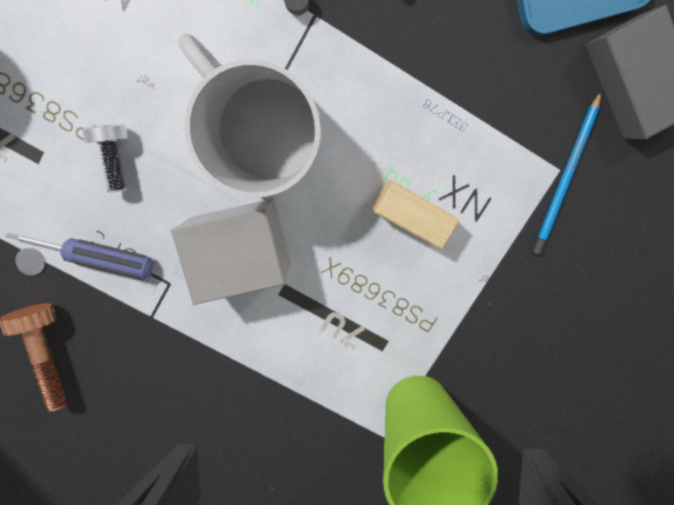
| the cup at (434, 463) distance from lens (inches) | 17.6 |
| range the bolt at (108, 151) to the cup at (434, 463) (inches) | 13.8 |
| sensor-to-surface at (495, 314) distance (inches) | 18.4 |
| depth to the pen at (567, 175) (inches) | 17.1 |
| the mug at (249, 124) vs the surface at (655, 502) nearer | mug at (249, 124) |
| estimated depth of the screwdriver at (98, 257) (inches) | 16.9 |
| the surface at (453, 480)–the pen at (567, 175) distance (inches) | 10.1 |
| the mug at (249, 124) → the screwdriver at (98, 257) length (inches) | 6.1 |
